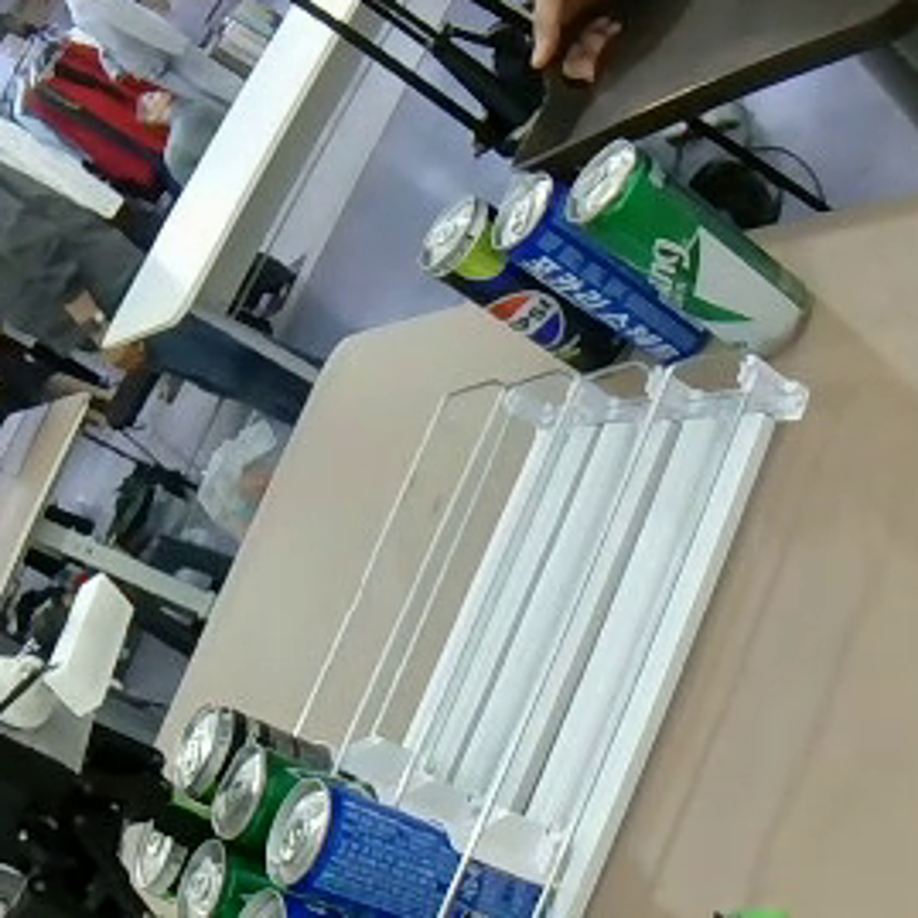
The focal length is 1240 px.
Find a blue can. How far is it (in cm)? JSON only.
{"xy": [534, 233], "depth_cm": 63.8}
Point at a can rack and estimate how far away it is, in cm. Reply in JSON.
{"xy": [626, 465], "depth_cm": 69.5}
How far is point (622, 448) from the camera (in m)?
0.705
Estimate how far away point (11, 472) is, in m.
2.721
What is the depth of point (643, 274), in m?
0.606
